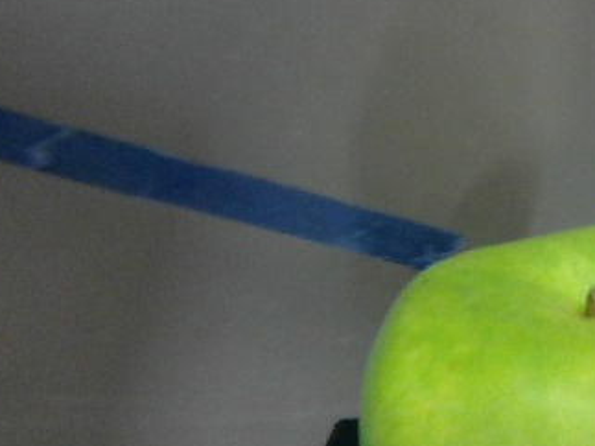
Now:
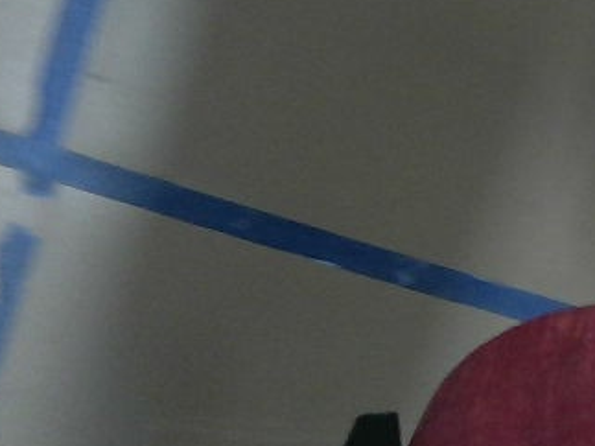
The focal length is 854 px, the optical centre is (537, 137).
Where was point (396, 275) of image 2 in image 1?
[26, 153]
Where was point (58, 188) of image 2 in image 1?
out of view
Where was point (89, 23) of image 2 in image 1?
out of view
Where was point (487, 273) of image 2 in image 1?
[171, 146]
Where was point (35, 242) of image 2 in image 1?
out of view
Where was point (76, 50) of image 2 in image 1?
out of view
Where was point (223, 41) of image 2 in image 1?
out of view
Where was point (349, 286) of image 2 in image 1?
out of view
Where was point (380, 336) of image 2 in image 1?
[3, 254]
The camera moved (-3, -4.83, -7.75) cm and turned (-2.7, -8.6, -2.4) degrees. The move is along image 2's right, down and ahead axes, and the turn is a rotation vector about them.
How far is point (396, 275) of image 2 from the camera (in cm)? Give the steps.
In image 1: (26, 153)
Lens distortion: small
Corrected for the turn = (26, 153) rotated by (2.7, 8.6, 2.4) degrees = (187, 96)
Shift in x = 187 - 396 = -209 px
Pixels from centre = 187 - 537 = -350 px
Depth = (focal length × move right - pixels from centre × move ahead) / shift = (854 × (-3) - (-350) × (-7.75)) / (-209) = (-2562 - 2712.5) / (-209) = -5274.5 / (-209) = 25.2 cm
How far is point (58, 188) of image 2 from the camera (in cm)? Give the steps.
In image 1: out of view, so can't triangulate
Depth ≈ 23.1 cm
